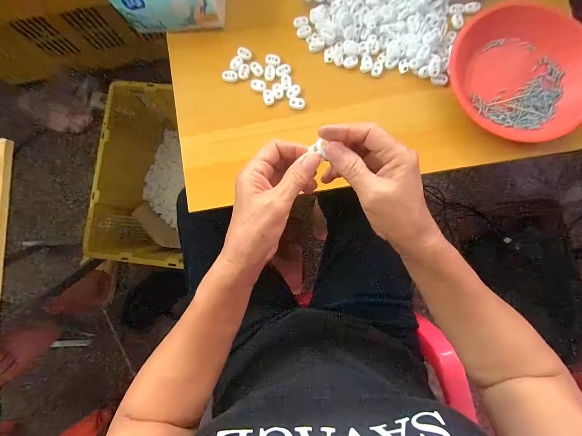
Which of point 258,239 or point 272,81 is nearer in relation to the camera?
point 258,239

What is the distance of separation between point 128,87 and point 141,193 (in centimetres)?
30.2

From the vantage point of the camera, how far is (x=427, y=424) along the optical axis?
0.188 meters

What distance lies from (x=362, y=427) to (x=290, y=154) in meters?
0.237

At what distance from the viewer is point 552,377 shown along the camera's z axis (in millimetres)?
245

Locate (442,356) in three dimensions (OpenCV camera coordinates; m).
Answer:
(0.232, 0.213, 0.392)

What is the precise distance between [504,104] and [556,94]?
0.238 ft

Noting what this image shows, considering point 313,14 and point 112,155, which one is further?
point 112,155

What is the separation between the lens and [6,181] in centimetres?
38.3

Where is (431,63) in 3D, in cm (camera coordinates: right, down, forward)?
(19.6, -21.7, 35.9)

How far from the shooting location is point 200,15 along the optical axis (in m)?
0.359

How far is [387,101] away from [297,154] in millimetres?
221

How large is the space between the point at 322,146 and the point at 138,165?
73.8cm

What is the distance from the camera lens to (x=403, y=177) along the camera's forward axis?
0.226 m

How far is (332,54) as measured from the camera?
37.4 cm

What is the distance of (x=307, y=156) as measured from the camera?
246 mm

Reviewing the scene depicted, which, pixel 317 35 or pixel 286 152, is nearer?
pixel 286 152

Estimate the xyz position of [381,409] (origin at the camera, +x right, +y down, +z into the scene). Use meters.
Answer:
(0.076, 0.160, 0.215)

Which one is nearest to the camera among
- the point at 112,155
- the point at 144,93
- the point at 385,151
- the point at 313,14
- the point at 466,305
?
the point at 385,151

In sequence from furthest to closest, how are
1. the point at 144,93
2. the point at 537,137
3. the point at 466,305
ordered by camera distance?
1. the point at 144,93
2. the point at 537,137
3. the point at 466,305

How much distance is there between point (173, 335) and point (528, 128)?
0.515 meters

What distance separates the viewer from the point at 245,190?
0.239 meters

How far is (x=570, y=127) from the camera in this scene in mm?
339
